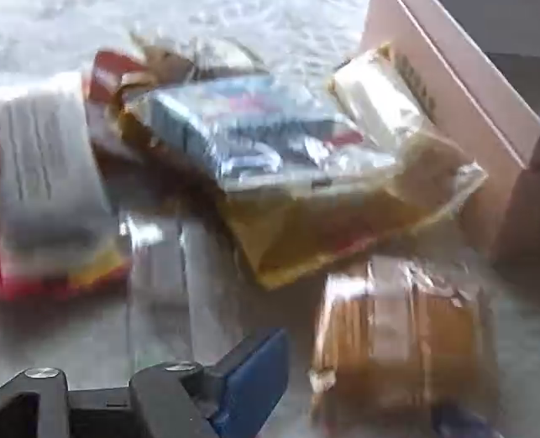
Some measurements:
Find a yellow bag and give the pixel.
(326, 209)

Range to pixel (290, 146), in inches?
About 8.8 in.

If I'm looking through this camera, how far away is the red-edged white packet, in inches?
About 8.8 in.

